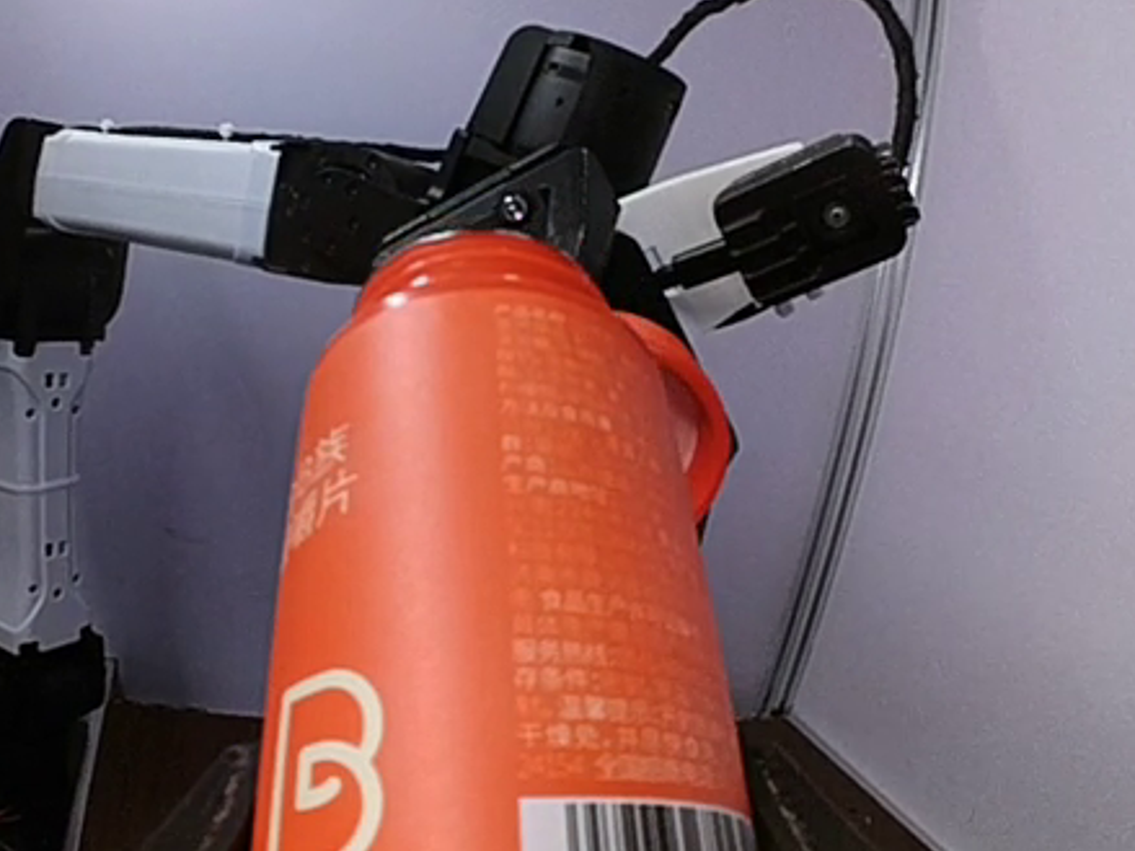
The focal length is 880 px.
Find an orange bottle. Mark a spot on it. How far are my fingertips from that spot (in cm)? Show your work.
Where the fingertips would meet: at (502, 791), depth: about 9.2 cm
Orange bottle: at (502, 756), depth: about 6.6 cm
Ahead = object depth - fingertip depth = 6.6 - 9.2 = -2.6 cm
Right of the fingertips: about 0.0 cm
Down from the fingertips: about -1.9 cm
Distance = sqrt(ahead^2 + right^2 + down^2) = sqrt((-2.6)^2 + 0.0^2 + (-1.9)^2) = 3.2 cm
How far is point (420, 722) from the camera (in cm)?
6.9
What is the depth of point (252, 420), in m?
0.746
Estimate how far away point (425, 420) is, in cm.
9.4
